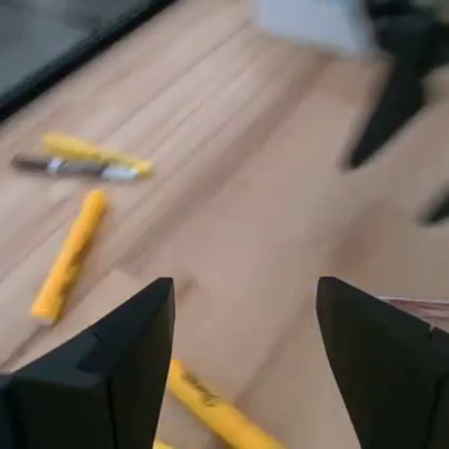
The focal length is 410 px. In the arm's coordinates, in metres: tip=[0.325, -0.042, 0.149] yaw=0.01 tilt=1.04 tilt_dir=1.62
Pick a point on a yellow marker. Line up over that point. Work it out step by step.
Yellow marker: at (50, 301)
Spot straight below the gripper: (250, 432)
Error right in the picture ~ -0.138 m
Error up in the picture ~ 0.089 m
Picture right, in the arm's axes = (cos(yaw), sin(yaw)) = (cos(0.01), sin(0.01)) = (1.000, 0.010)
Picture up, in the arm's axes = (-sin(yaw), cos(yaw)) = (-0.010, 1.000)
Move = error right * picture right + error up * picture up = -0.138 * (1.000, 0.010) + 0.089 * (-0.010, 1.000) = (-0.139, 0.088) m
New position = tip + move = (0.325, -0.042) + (-0.139, 0.088) = (0.186, 0.046) m
Length of the move = sqrt((-0.139)**2 + 0.088**2) = 0.165 m
Lined up before moving (within 0.02 m)? 0.165 >= 0.02, so no
